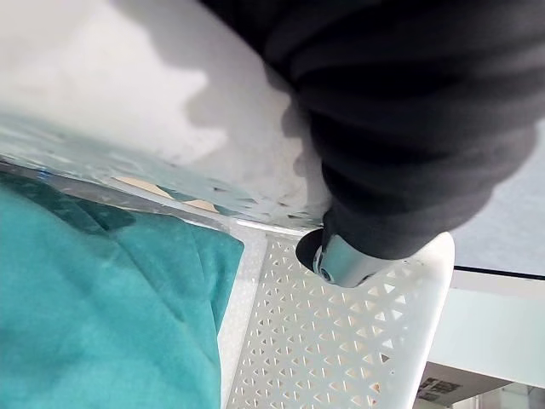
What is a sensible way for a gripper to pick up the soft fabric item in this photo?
Pinch a fold and lift gently
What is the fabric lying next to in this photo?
The fabric is next to a white panel perforated with small triangular holes.
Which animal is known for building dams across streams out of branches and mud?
Beavers build dams across streams out of branches and mud.
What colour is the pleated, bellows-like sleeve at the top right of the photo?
The pleated sleeve is black.
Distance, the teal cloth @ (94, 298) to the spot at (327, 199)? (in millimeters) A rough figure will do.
approx. 110mm
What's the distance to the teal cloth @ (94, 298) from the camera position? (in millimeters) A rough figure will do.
approx. 113mm
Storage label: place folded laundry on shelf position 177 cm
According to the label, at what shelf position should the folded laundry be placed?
177 cm
